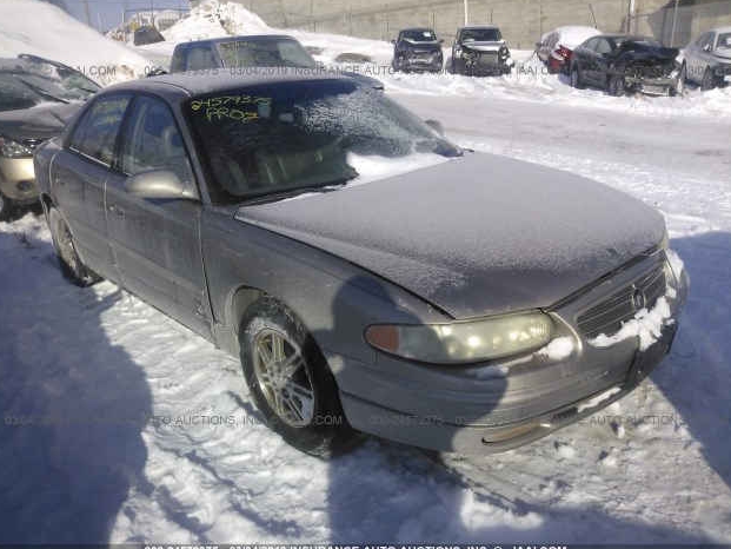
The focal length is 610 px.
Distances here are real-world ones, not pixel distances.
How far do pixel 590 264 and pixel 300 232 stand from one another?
1230mm

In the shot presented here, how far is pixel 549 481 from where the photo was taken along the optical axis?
2633 millimetres

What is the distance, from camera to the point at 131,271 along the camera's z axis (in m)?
3.85

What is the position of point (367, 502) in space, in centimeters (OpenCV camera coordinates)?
(1, 96, 256)

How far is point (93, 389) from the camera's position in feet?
11.5

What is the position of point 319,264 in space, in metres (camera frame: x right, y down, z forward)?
(-0.19, -0.04, 2.53)

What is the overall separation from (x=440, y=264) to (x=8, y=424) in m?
2.49

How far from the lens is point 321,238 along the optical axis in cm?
265

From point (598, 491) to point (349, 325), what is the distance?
1271 millimetres

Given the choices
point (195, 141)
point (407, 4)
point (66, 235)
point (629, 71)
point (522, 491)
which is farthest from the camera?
point (407, 4)

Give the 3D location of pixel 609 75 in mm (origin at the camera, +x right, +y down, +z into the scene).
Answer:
(5859, -4770, 14746)

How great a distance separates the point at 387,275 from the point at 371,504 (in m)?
0.97

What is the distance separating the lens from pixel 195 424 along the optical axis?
3.16m

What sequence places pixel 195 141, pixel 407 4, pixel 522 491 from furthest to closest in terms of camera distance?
pixel 407 4, pixel 195 141, pixel 522 491

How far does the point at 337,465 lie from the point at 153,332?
1931mm

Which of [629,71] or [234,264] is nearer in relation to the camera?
[234,264]

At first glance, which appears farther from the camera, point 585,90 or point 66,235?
point 585,90

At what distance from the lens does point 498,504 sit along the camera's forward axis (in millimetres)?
2504

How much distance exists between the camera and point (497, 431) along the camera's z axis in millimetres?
2320

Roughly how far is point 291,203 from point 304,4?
148 ft

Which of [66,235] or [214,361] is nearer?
[214,361]

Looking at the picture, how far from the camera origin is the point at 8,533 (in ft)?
8.44

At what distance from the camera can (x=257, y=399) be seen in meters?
3.08
